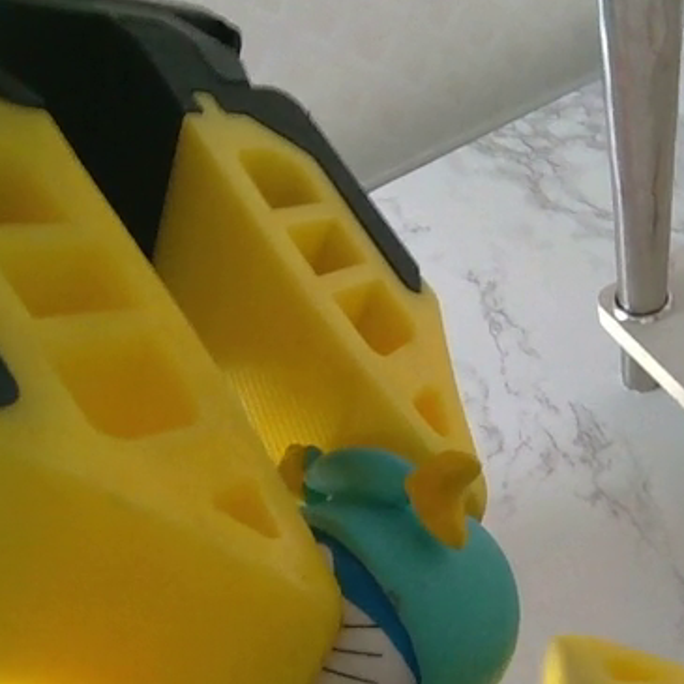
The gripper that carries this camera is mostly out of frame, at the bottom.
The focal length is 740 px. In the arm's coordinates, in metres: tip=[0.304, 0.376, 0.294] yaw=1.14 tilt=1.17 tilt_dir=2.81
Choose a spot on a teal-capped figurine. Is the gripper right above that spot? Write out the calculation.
Teal-capped figurine: at (431, 615)
Where the gripper would land: (379, 671)
Gap right in the image ≈ 0.011 m
Gap up in the image ≈ -0.004 m
Image right, in the arm's axes = (cos(yaw), sin(yaw)) = (cos(1.14), sin(1.14)) = (0.418, 0.909)
Image up, in the arm's axes = (-sin(yaw), cos(yaw)) = (-0.909, 0.418)
Move = gap right × image right + gap up × image up = 0.011 × (0.418, 0.909) + (-0.004) × (-0.909, 0.418) = (0.008, 0.008) m
Target = tip + move = (0.304, 0.376) + (0.008, 0.008) = (0.312, 0.384) m
Distance to move = √(0.008² + 0.008²) = 0.011 m
Lined up (within 0.02 m)? 0.011 < 0.02, so yes
